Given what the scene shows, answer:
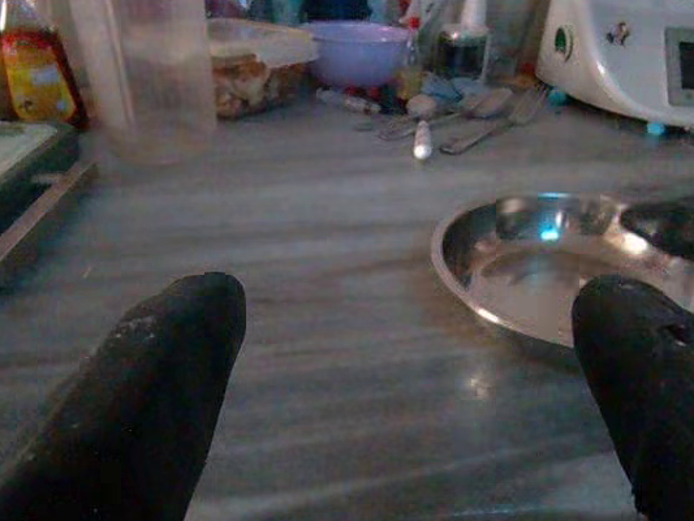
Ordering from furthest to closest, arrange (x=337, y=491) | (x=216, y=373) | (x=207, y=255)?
(x=207, y=255), (x=337, y=491), (x=216, y=373)

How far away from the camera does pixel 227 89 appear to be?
484 mm

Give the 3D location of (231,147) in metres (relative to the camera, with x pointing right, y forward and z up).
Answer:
(-0.093, 0.435, 0.091)

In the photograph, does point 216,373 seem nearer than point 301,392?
Yes

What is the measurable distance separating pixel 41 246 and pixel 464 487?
24.7cm

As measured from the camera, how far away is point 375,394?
199 mm

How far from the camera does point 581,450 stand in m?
0.18

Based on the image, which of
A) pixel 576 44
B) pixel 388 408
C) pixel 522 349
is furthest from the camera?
pixel 576 44

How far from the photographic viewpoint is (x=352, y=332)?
0.757 feet

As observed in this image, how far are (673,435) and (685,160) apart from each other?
1.546 feet

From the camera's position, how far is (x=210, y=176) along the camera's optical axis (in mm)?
383

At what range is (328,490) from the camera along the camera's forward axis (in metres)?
0.16

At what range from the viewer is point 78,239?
0.30 meters

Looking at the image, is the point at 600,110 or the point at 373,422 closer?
the point at 373,422

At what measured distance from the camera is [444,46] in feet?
2.05

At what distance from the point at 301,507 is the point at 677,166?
1.425 feet

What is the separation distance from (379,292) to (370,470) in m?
0.10

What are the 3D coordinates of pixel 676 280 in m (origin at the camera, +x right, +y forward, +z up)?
(0.160, 0.248, -0.010)

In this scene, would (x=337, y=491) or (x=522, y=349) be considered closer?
(x=337, y=491)

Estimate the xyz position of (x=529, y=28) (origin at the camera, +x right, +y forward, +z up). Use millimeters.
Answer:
(240, 688, 306)

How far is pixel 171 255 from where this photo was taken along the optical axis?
286 mm

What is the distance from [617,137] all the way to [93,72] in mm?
453

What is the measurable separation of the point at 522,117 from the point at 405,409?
0.43 meters
